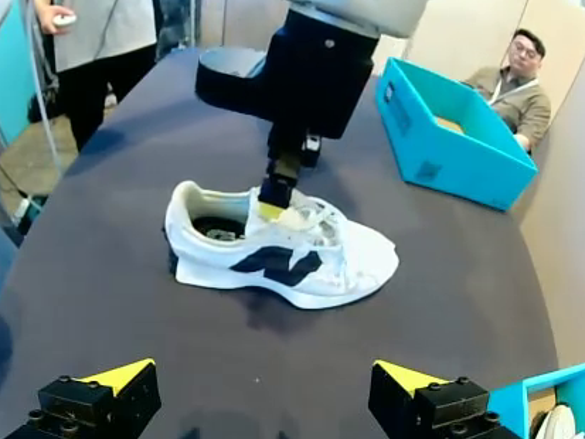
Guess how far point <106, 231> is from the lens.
I'd estimate 37.5 centimetres.
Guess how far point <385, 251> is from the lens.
I'd estimate 36.7 centimetres.
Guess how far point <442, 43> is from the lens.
I'd estimate 184.2 centimetres.
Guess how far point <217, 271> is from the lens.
I'd estimate 33.3 centimetres.
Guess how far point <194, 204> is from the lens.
I'd estimate 32.2 centimetres.
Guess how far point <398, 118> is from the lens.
I'd estimate 61.1 centimetres.
